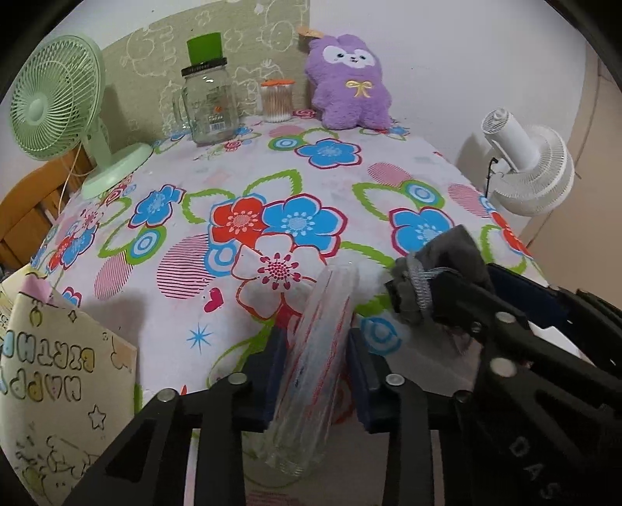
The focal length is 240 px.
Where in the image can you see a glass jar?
(208, 105)

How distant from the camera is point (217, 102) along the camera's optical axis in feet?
0.878

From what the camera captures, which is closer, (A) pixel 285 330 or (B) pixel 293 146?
(A) pixel 285 330

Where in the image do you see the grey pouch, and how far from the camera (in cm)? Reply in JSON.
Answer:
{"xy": [448, 248], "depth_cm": 10.1}

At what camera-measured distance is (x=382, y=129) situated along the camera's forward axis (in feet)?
1.092

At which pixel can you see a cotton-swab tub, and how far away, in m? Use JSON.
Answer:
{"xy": [276, 101], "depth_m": 0.331}

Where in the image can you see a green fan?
(58, 101)

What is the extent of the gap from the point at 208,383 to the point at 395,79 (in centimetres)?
59.7

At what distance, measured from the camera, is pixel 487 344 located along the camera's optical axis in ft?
0.190

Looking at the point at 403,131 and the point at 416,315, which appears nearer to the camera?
the point at 416,315

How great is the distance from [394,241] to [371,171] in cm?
10.9

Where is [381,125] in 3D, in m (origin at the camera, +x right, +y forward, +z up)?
(0.111, 0.325, 0.239)

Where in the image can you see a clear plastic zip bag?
[319,351]

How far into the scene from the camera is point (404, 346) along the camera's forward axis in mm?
128

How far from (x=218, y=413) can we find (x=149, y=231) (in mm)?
210

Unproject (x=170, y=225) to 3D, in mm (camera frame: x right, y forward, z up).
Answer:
(-138, 198, 45)

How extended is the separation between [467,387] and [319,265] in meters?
0.127

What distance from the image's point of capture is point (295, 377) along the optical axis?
94 millimetres

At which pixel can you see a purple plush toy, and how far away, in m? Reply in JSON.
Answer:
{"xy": [347, 80], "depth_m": 0.281}

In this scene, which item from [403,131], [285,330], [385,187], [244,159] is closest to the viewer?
[285,330]

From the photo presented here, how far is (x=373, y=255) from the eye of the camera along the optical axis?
17.0 cm

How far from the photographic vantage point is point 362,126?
336mm

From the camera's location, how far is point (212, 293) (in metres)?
0.152
